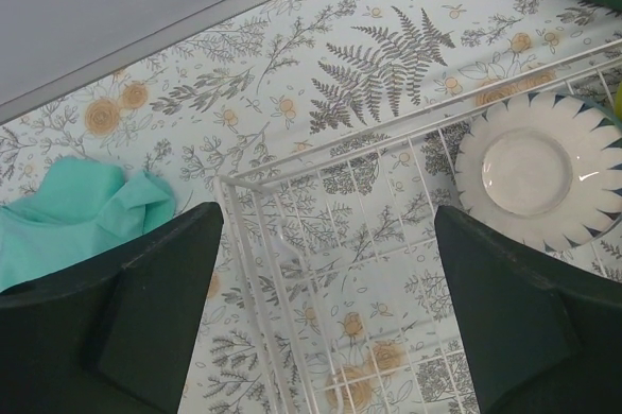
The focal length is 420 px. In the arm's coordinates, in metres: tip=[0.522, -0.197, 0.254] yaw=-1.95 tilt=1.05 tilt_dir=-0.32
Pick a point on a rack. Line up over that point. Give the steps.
Rack: at (329, 225)
Spot straight below the gripper: (358, 225)
Offset right in the picture ≈ -0.027 m
Offset up in the picture ≈ -0.001 m
Picture right, in the arm's axes = (cos(yaw), sin(yaw)) = (cos(-1.95), sin(-1.95)) = (-0.370, -0.929)
Picture up, in the arm's axes = (-sin(yaw), cos(yaw)) = (0.929, -0.370)
Move = offset right * picture right + offset up * picture up = -0.027 * (-0.370, -0.929) + (-0.001) * (0.929, -0.370) = (0.009, 0.025) m
New position = tip + move = (0.522, -0.197) + (0.009, 0.025) = (0.531, -0.172) m
Length of the move = sqrt(0.009^2 + 0.025^2) = 0.027 m
Lined up to begin with (within 0.02 m)? 0.027 >= 0.02, so no
